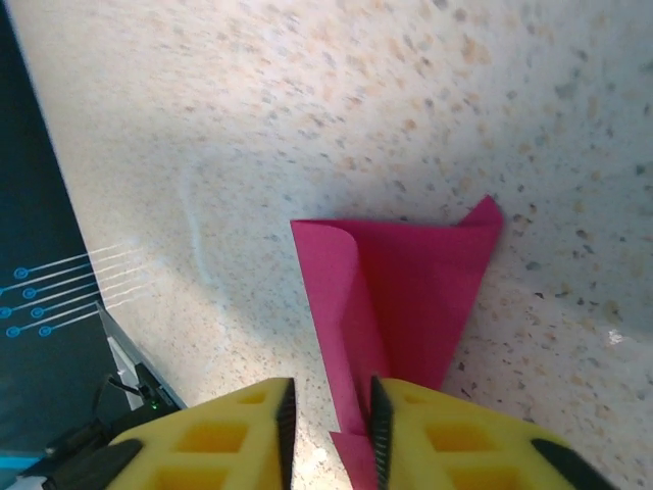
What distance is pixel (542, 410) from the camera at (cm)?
About 11.6 centimeters from the camera.

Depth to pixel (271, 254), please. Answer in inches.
About 8.0 inches from the camera.

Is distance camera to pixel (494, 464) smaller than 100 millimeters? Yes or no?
yes

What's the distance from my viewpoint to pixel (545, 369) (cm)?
Roughly 11.1 centimeters.

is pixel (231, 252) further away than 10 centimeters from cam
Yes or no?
yes

